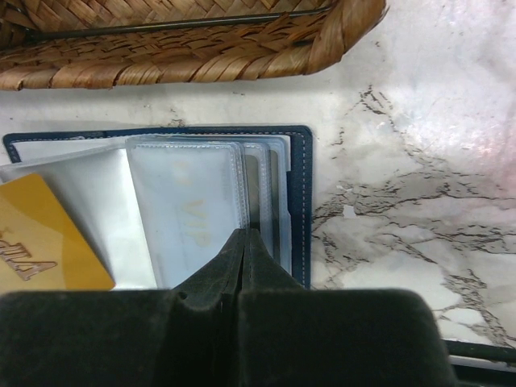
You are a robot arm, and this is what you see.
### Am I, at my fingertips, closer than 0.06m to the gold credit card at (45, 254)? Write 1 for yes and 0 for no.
0

